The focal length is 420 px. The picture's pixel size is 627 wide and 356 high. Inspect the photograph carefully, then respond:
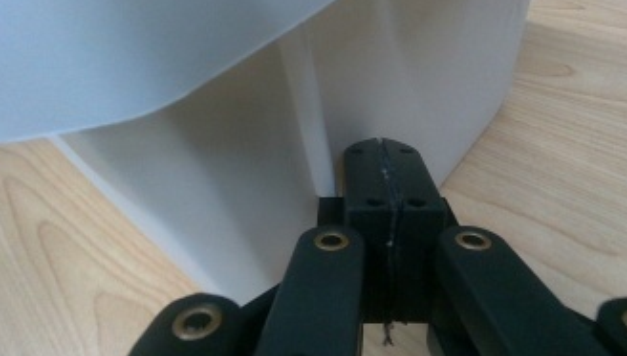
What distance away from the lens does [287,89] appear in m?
0.08

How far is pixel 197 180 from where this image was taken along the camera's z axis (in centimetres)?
7.8

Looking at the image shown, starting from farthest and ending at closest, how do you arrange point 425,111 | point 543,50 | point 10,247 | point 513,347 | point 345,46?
point 543,50 > point 10,247 > point 425,111 > point 345,46 > point 513,347

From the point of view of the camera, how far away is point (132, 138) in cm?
6.7

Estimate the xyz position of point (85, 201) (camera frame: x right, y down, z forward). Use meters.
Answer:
(-0.110, 0.011, 0.207)

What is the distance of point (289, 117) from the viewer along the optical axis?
0.08 m

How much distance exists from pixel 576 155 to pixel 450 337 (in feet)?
0.45

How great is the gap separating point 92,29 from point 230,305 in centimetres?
4.1

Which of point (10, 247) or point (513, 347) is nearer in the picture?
point (513, 347)

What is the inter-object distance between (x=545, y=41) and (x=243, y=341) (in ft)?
0.78

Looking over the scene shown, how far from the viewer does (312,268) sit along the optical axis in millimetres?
66

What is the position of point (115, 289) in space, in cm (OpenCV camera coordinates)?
(-7.9, 4.4, 17.2)

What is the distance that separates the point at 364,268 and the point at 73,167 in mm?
209

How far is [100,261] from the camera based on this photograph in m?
0.18

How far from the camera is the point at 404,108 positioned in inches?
4.61

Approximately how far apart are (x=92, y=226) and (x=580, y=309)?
19.9cm

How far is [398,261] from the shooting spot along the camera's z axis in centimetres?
7.9

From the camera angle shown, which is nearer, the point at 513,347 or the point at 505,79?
the point at 513,347

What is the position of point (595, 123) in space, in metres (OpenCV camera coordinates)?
(0.128, -0.025, 0.180)

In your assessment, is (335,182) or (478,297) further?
(335,182)

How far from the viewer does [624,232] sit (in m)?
0.15

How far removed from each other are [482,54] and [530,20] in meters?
0.12

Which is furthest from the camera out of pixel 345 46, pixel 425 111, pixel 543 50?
pixel 543 50
